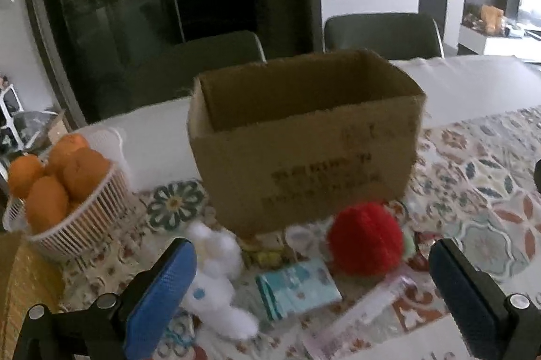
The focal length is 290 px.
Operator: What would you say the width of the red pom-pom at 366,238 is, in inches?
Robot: around 3.1 in
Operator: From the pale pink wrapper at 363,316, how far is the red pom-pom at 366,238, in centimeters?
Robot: around 7.8 cm
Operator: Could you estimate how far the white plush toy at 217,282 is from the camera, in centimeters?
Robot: around 24.6 cm
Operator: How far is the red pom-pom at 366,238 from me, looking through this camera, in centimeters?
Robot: around 24.7 cm
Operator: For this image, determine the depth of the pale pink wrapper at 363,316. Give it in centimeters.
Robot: around 24.2 cm
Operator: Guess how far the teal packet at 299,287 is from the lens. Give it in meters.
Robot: around 0.256 m
